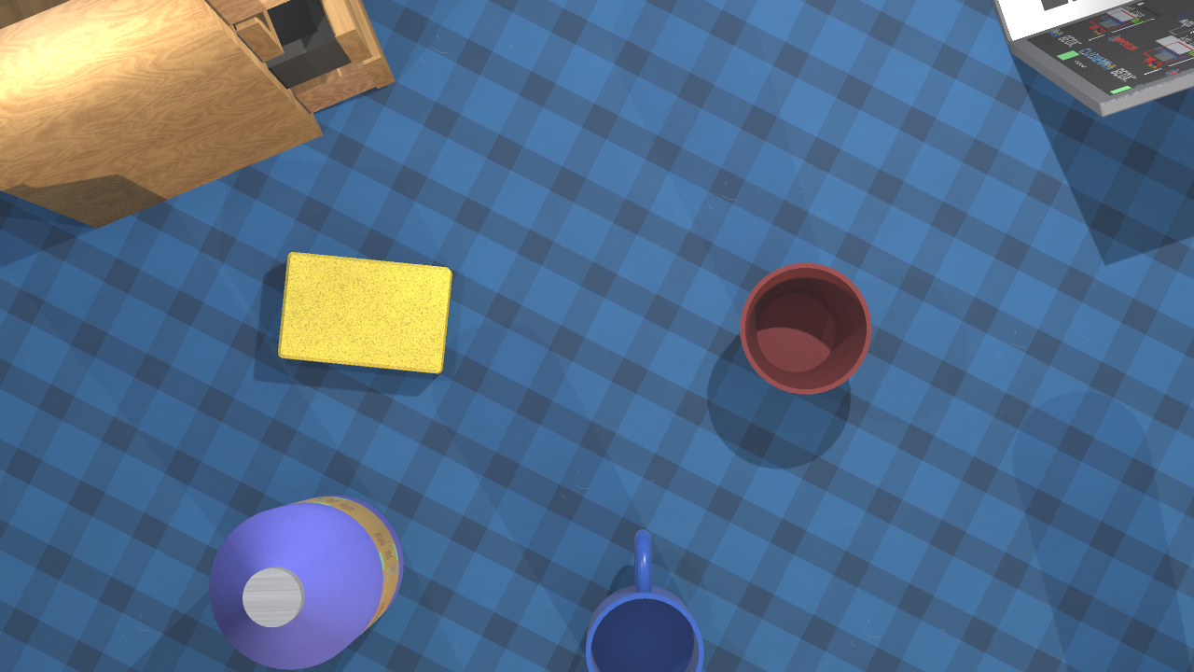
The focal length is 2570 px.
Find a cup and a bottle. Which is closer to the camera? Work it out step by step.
Cup: pixel (805, 329), depth ≈ 162.4 cm
Bottle: pixel (305, 580), depth ≈ 133.8 cm
Comparison: 133.8 < 162.4
Answer: bottle
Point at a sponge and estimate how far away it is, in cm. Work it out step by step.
Location: (365, 313)
Edge pixels: (282, 304), (447, 321)
Size in the image = sqrt((447 - 282)^2 + (321 - 304)^2) = 166 px
Actual size ≈ 10.3 cm
Depth = focal length * actual size / size in the image = 2570 * 10.3 / 166 = 159.5 cm
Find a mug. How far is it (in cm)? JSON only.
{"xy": [643, 626], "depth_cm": 161.8}
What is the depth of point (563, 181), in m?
1.631
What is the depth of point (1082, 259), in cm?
163.0
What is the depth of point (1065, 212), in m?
1.631
